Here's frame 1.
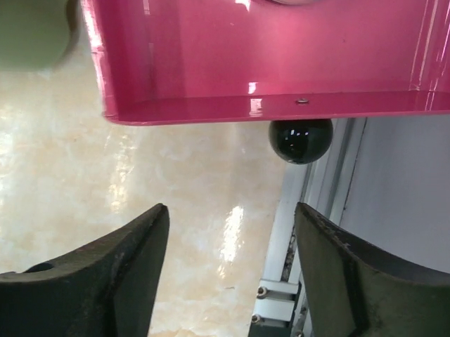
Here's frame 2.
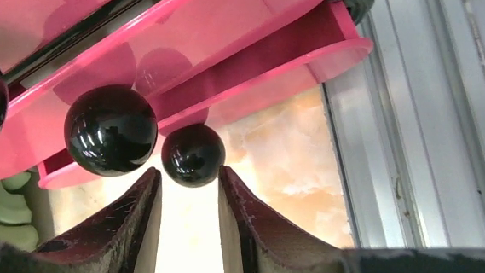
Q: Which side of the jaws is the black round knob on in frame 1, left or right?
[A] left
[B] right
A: B
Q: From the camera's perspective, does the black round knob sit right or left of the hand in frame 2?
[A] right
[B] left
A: B
